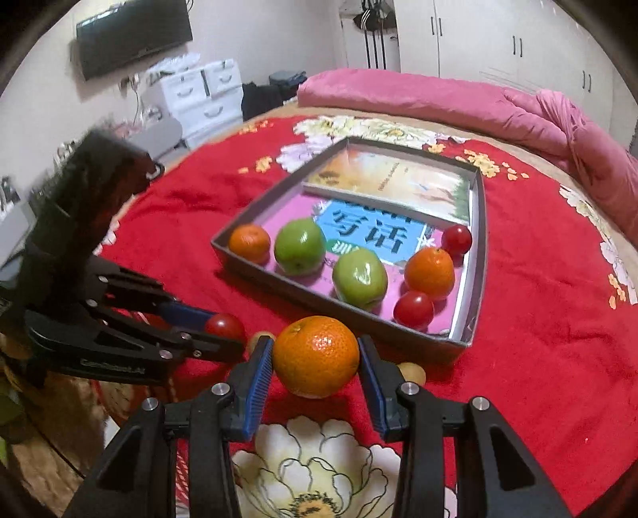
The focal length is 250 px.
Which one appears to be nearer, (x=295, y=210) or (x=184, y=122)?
(x=295, y=210)

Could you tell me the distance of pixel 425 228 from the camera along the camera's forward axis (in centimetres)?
23.6

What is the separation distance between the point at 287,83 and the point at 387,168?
204.9 centimetres

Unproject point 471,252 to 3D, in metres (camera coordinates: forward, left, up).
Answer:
(0.203, -0.150, 0.026)

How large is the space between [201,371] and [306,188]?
0.781ft

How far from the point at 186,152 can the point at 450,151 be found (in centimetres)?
127.3

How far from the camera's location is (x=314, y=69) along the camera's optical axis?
6.803ft

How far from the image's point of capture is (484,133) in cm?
47.2

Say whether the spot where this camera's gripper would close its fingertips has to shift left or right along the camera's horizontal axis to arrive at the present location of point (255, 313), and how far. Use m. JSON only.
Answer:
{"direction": "left", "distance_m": 0.051}

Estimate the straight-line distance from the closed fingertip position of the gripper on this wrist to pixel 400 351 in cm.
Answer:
6.5

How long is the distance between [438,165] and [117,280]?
1.346 ft

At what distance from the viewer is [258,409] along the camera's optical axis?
0.081 m

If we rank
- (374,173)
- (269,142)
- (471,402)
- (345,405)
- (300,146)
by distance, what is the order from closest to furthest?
(471,402) < (345,405) < (374,173) < (300,146) < (269,142)

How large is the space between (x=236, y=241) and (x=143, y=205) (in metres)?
0.282

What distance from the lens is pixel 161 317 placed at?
0.514ft

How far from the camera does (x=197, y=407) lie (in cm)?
6.5

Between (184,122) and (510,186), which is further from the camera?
(184,122)

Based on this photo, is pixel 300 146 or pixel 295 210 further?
pixel 300 146

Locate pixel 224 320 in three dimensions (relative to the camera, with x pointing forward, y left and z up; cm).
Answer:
(16.6, 6.6, -3.0)

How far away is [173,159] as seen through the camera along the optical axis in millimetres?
1017

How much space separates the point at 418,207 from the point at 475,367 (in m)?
0.172

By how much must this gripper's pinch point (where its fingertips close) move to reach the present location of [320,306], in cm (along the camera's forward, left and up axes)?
(4.2, -0.2, 1.7)

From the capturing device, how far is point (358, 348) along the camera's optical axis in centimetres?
11.2

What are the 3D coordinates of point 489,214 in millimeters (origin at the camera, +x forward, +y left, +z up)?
(240, -214, 80)

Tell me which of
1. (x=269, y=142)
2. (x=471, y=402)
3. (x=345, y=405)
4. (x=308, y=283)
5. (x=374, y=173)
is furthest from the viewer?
(x=269, y=142)

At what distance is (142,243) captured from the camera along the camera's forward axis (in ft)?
0.902

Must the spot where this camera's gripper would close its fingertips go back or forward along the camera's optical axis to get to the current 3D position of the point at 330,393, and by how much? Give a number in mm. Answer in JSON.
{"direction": "back", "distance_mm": 24}
